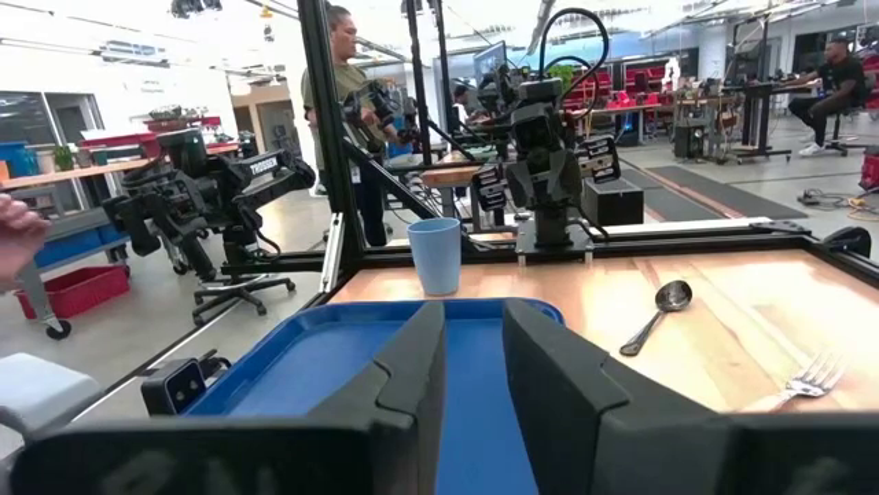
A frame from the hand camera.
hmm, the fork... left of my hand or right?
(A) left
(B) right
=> (B)
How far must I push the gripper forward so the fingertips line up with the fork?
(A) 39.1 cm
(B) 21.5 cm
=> (B)
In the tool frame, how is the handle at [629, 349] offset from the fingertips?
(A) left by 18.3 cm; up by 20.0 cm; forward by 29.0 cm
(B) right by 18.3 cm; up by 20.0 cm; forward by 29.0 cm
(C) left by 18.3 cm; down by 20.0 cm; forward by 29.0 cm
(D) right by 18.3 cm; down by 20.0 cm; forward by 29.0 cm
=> (D)
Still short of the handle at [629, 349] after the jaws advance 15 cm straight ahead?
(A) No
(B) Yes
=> (B)
